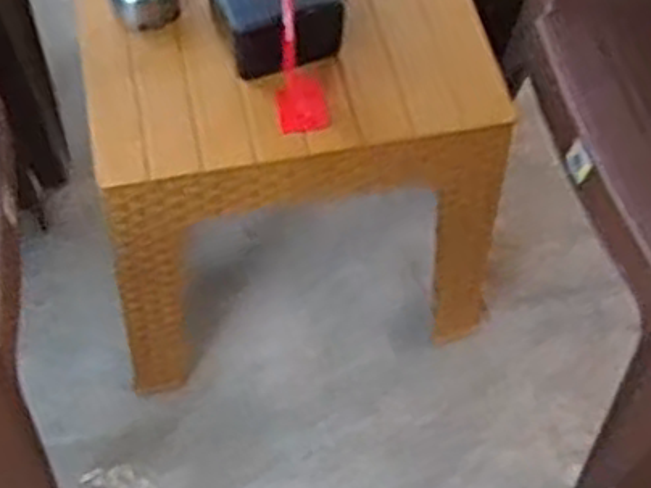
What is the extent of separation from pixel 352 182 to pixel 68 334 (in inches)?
20.19

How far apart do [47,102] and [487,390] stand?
2.516ft

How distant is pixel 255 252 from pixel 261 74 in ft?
1.623

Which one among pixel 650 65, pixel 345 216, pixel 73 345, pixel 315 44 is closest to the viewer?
pixel 315 44

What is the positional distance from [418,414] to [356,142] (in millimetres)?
484

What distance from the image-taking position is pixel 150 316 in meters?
1.195

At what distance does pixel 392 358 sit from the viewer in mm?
1410

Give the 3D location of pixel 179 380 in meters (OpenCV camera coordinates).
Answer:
(-0.201, 0.189, 1.340)

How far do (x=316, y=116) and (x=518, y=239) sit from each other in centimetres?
48.9

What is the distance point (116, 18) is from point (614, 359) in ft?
2.588

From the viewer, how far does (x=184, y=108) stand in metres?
1.071

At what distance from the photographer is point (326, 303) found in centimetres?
148.0

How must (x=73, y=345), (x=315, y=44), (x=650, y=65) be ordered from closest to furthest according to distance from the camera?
(x=315, y=44) → (x=650, y=65) → (x=73, y=345)

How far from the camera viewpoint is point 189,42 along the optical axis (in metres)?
1.123

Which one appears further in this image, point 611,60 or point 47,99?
point 47,99

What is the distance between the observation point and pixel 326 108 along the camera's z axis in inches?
41.40

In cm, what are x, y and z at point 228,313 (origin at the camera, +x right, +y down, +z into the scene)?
(-14.4, 10.2, 145.0)

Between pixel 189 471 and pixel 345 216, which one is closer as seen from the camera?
pixel 189 471

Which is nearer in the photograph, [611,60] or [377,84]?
[377,84]

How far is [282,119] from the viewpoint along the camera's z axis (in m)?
1.054

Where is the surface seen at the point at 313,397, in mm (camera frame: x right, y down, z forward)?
(-17, 213, 1366)

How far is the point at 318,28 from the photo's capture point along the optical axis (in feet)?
3.521

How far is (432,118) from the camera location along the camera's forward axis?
1.060m
